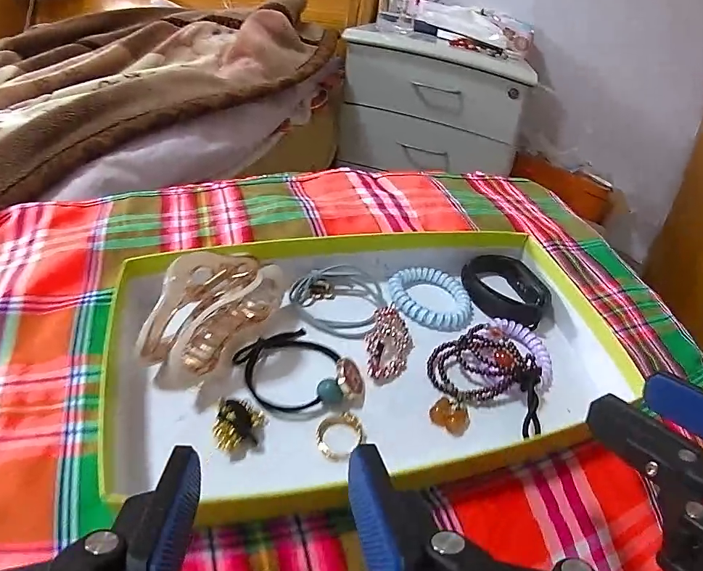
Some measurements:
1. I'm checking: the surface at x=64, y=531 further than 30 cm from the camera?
No.
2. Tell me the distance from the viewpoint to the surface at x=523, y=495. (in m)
0.19 m.
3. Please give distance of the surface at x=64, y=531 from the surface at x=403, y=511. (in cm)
15 cm.
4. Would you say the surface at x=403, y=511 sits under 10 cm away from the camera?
Yes.
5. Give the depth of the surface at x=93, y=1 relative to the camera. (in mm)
1271 mm.
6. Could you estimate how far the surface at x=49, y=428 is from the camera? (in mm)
172 mm.
